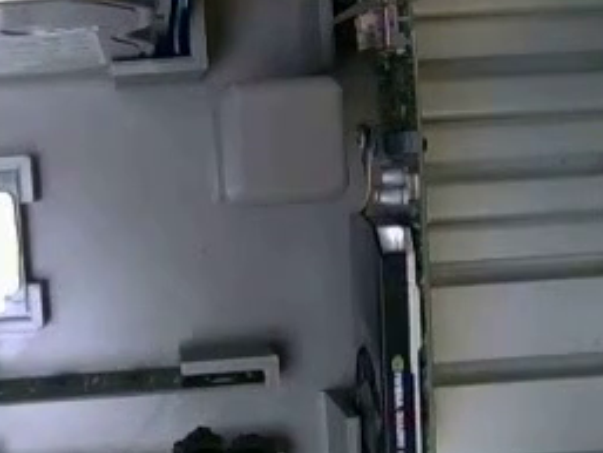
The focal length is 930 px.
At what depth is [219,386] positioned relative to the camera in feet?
1.099

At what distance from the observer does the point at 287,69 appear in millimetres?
350

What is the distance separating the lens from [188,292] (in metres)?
0.348

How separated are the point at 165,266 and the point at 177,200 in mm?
25

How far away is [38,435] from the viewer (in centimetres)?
34.1

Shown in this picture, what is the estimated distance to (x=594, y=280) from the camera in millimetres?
381

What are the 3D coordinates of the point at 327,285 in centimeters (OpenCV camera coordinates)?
(0.9, 2.2, 35.5)

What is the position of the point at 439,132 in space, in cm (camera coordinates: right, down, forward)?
(5.2, -3.6, 36.9)

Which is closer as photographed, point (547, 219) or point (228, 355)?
point (228, 355)

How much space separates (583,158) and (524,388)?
0.092 m

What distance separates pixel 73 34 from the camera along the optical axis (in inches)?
9.59

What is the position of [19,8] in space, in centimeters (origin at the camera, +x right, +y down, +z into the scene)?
(-6.4, -5.0, 20.5)

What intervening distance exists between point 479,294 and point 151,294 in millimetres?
128

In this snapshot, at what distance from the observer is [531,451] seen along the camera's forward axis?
380mm

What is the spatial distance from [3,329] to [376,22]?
0.560ft

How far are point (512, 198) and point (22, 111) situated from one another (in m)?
0.191

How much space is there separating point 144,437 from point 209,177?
4.02 inches

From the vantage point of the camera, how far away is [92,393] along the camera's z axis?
0.335 m

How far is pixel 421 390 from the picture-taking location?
0.290m
